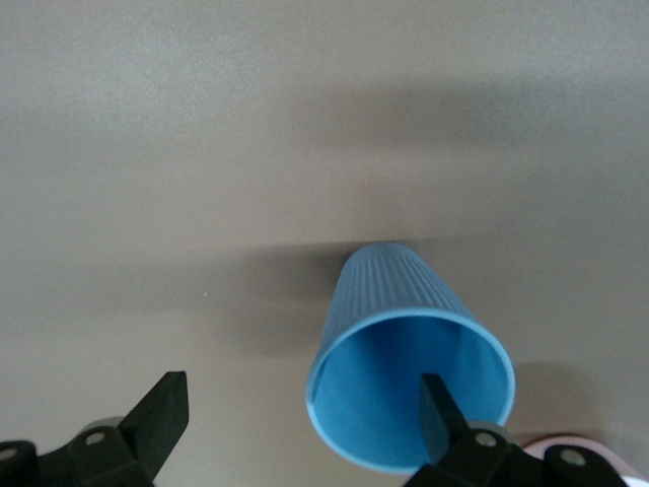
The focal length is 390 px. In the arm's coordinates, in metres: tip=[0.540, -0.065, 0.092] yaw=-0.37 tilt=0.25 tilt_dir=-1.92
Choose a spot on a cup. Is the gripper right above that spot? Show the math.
Cup: pixel (350, 390)
Where the gripper would land: (310, 295)
Error right in the image ≈ 0.022 m
Error up in the image ≈ -0.017 m
Image right, in the arm's axes = (cos(yaw), sin(yaw)) = (cos(-0.37), sin(-0.37)) = (0.932, -0.362)
Image up, in the arm's axes = (-sin(yaw), cos(yaw)) = (0.362, 0.932)
Move = error right × image right + error up × image up = 0.022 × (0.932, -0.362) + (-0.017) × (0.362, 0.932) = (0.014, -0.024) m
Goal = tip + move = (0.540, -0.065) + (0.014, -0.024) = (0.554, -0.089) m
Length of the move = √(0.014² + (-0.024)²) = 0.028 m
Lined up (within 0.02 m)? 0.028 ≥ 0.02, so no
